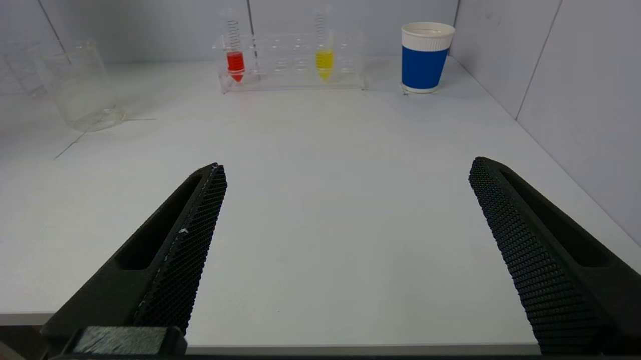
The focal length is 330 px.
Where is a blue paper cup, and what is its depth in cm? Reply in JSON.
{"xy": [426, 38], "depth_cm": 45.7}
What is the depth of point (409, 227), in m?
0.296
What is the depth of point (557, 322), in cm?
7.7
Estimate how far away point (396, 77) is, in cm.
58.1
